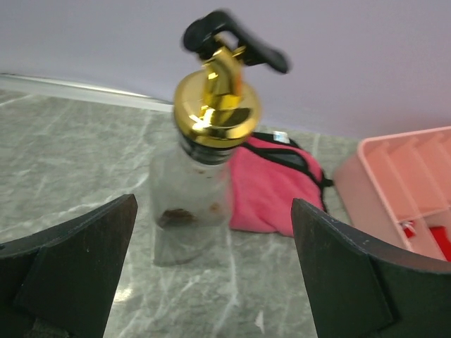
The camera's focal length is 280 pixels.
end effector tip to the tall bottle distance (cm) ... 6.3
